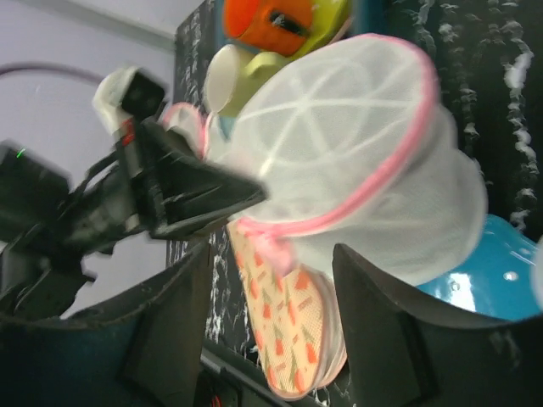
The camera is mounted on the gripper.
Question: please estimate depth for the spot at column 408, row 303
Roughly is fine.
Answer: Roughly 80 mm.

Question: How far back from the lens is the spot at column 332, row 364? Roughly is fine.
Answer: Roughly 361 mm.

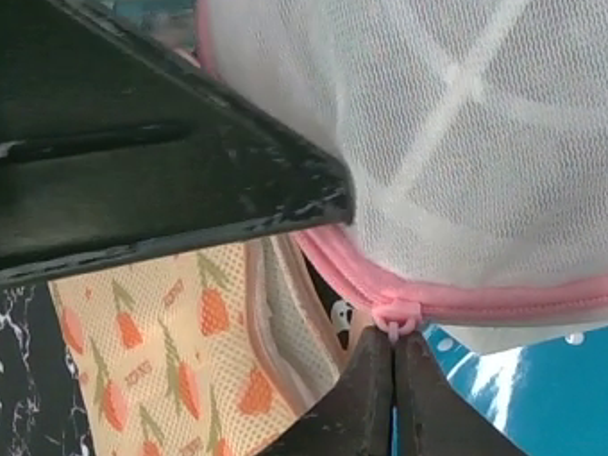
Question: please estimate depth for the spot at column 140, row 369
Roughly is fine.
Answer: Roughly 391 mm.

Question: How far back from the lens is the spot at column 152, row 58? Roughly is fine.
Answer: Roughly 141 mm.

